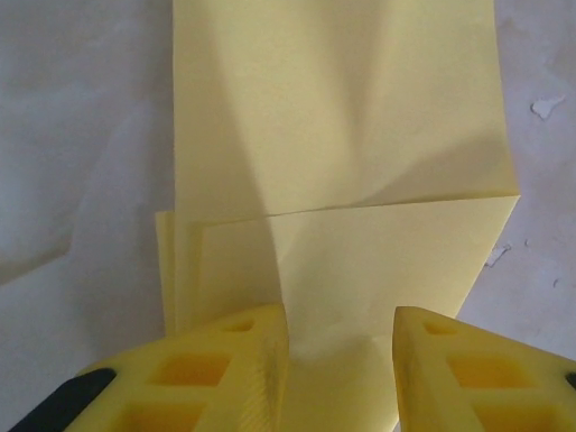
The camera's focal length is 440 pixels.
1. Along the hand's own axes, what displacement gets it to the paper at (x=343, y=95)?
1 millimeter to the right, 41 millimeters up and 33 millimeters forward
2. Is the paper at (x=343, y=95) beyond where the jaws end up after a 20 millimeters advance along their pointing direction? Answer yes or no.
yes
